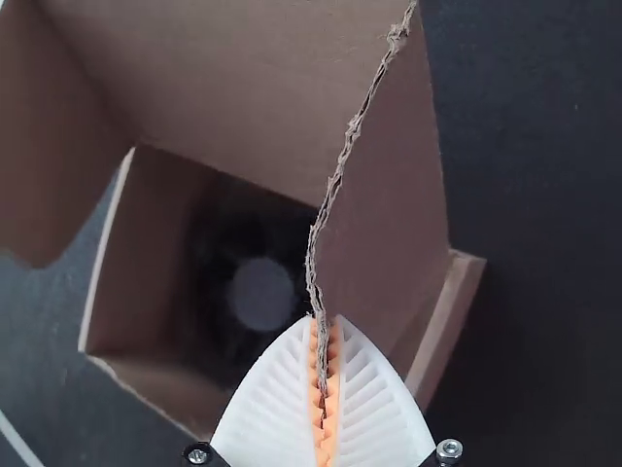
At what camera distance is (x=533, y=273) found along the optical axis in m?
0.264

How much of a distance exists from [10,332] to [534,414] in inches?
18.14

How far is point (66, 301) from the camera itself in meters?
0.402

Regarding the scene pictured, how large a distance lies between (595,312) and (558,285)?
0.089 ft

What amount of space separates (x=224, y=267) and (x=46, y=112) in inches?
6.00

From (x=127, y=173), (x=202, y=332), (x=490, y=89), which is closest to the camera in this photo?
(x=127, y=173)

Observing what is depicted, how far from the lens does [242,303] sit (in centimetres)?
30.8

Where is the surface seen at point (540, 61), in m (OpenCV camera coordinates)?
(0.128, -0.105, 0.266)

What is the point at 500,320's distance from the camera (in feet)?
0.887

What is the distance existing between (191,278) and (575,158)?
234 millimetres

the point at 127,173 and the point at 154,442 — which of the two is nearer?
the point at 127,173

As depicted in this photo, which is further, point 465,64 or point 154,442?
point 154,442

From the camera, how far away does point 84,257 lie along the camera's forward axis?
0.393 meters

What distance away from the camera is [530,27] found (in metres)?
0.269

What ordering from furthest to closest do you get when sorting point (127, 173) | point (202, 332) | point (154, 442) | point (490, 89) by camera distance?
1. point (154, 442)
2. point (202, 332)
3. point (490, 89)
4. point (127, 173)

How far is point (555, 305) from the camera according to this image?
0.258 metres

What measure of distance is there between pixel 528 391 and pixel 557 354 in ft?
0.084

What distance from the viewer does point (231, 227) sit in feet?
1.026

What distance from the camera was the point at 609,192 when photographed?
9.78 inches

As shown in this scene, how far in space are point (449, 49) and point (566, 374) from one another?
0.197 metres

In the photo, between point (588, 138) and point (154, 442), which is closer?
point (588, 138)

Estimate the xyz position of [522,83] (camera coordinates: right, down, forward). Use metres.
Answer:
(0.115, -0.092, 0.271)

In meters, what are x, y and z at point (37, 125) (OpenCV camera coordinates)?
(-0.117, -0.050, 0.188)
